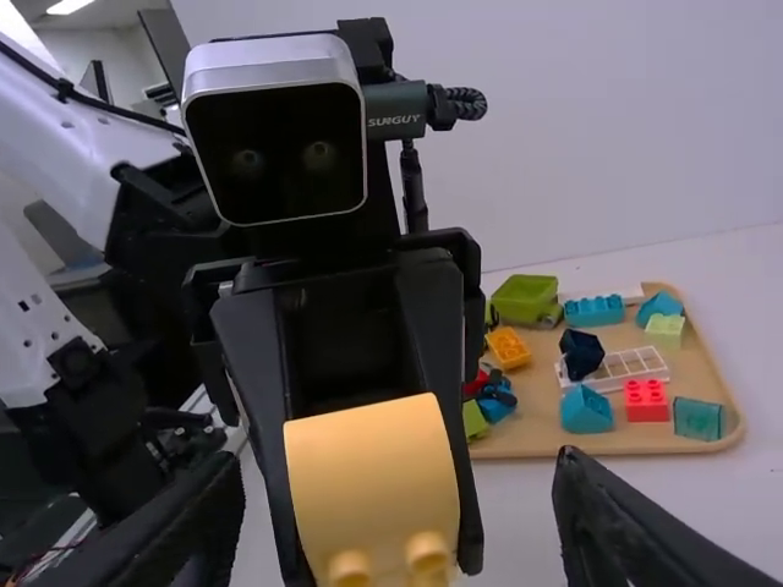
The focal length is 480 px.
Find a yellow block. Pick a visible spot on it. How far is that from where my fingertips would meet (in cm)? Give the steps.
Where the fingertips would meet: pixel (396, 475), depth: about 9.5 cm
Yellow block: pixel (371, 467), depth: about 9.1 cm
Forward = object depth - fingertip depth = 9.1 - 9.5 = -0.4 cm
Right of the fingertips: about -0.5 cm
Down from the fingertips: about -0.3 cm
Total distance = sqrt(forward^2 + right^2 + down^2) = sqrt((-0.4)^2 + (-0.5)^2 + (-0.3)^2) = 0.7 cm
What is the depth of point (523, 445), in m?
0.426
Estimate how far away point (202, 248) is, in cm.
22.7
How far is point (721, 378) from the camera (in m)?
0.411
